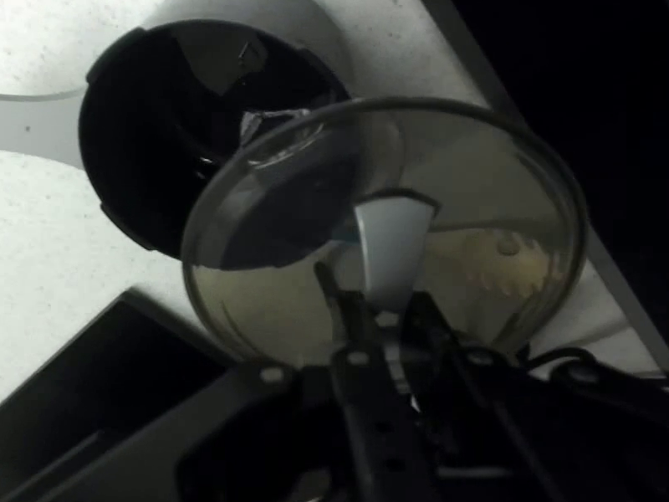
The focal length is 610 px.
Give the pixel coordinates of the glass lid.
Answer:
(457,186)

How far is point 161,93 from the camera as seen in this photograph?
293 millimetres

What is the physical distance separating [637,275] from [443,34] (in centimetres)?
18.9

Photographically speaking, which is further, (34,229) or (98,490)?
(34,229)

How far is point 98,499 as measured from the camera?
3.34 inches

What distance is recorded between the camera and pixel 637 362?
418 mm

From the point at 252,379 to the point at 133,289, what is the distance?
302 millimetres

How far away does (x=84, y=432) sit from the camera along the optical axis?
48.6 centimetres

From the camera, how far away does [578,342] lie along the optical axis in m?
0.41

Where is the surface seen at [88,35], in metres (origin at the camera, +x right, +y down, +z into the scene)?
(-0.120, -0.105, 0.288)

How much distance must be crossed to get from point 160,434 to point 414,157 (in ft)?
0.29

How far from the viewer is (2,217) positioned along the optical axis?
14.10 inches

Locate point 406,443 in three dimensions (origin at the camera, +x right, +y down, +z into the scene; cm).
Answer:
(1.1, 2.9, 9.5)

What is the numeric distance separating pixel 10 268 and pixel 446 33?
0.991 feet

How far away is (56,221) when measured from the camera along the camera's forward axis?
1.182 ft

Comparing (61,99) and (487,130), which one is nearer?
(487,130)

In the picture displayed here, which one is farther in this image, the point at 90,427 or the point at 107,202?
the point at 90,427

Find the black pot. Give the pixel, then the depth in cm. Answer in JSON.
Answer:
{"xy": [199, 135], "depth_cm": 31.8}

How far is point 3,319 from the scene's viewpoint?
1.367 ft
